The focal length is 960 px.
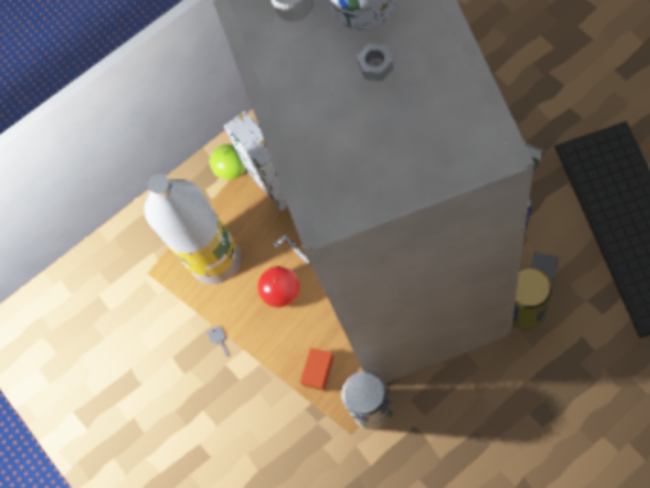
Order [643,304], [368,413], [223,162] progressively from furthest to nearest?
[223,162], [643,304], [368,413]

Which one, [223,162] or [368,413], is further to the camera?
[223,162]

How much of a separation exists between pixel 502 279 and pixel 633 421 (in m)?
0.39

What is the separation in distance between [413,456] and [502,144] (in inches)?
26.77

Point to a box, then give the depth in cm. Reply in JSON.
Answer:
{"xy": [257, 155], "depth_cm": 148.9}

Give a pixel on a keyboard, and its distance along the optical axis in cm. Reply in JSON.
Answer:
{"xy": [633, 230], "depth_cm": 152.1}

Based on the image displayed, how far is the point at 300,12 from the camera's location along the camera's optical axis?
3.314 ft

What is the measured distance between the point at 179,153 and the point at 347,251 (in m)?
1.09

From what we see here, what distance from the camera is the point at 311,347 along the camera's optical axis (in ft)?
4.98

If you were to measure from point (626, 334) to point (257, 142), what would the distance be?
655mm

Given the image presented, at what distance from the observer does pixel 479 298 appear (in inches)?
49.88

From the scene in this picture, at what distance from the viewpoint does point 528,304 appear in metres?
1.40

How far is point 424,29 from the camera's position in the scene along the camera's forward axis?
997 mm

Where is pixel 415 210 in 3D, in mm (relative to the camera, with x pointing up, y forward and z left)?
(33, 927, -88)

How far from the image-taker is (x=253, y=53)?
1.01 m

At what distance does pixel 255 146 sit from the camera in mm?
1495

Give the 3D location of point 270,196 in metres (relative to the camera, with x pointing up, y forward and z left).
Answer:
(0.080, 1.639, 0.092)

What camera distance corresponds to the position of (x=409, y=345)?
1359mm
